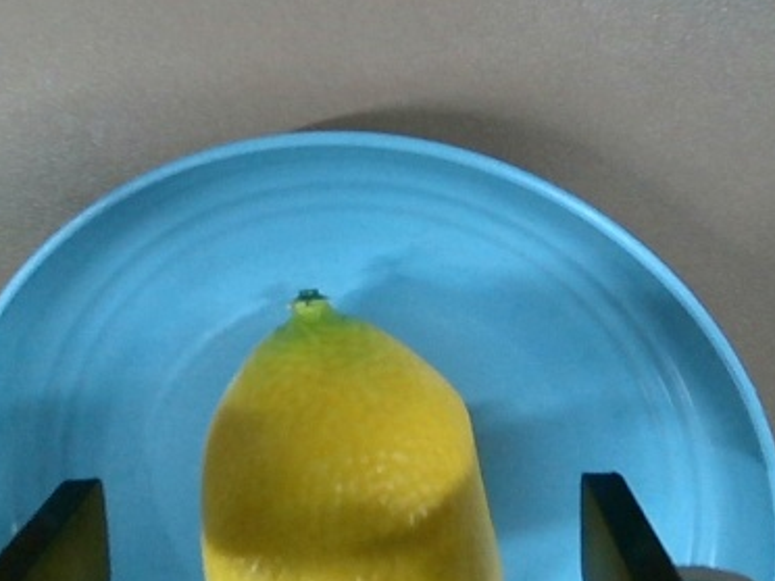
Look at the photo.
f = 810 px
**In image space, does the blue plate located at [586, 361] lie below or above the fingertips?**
above

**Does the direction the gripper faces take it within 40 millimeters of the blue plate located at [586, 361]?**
nope

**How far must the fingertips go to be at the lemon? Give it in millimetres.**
about 23 millimeters

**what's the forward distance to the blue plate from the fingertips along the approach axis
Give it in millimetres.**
about 25 millimeters

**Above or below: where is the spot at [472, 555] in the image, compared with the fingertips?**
below

